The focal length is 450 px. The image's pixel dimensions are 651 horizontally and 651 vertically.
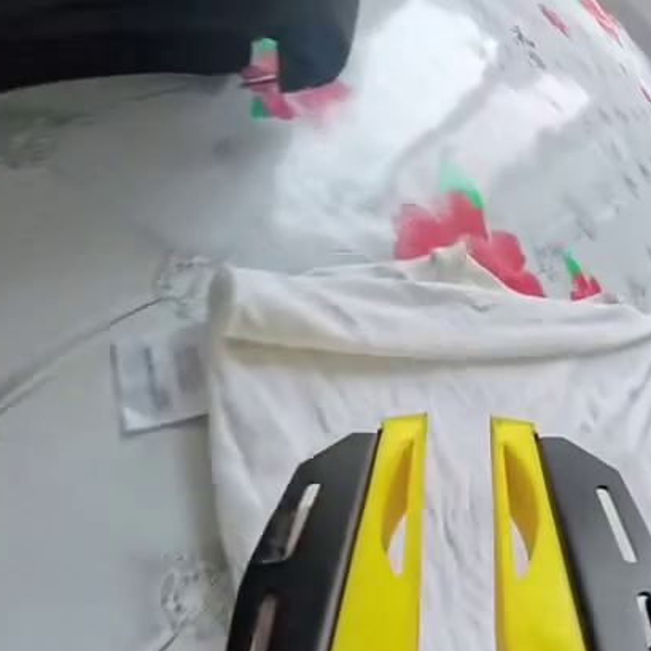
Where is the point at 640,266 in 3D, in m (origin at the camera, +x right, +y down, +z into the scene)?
(0.421, -0.101, 0.516)

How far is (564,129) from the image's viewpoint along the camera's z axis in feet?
1.80

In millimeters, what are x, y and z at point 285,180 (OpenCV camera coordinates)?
(-29, -93, 294)

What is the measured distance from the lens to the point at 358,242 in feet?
0.99

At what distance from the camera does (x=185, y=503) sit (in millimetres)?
198

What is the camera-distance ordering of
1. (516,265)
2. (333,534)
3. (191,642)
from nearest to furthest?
1. (333,534)
2. (191,642)
3. (516,265)

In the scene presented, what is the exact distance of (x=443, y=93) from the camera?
16.78 inches

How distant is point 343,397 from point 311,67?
0.20m

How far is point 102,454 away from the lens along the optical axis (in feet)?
0.62

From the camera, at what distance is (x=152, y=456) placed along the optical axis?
0.20 meters

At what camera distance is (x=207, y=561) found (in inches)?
7.49

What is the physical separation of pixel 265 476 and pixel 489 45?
60.8cm

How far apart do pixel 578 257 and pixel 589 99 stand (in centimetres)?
45.6

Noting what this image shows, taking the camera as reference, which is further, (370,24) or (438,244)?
(370,24)

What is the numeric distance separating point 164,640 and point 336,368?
161 mm

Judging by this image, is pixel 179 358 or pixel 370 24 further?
pixel 370 24

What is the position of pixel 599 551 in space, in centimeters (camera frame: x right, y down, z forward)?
(4.9, 4.1, 6.4)

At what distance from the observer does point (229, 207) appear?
0.27 metres

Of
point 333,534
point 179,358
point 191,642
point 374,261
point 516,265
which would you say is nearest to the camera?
point 333,534

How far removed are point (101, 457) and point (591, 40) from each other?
4.106 ft

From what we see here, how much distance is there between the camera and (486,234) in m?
0.37

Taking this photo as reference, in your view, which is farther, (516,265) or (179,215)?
(516,265)

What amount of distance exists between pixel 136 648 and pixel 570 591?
0.19 m
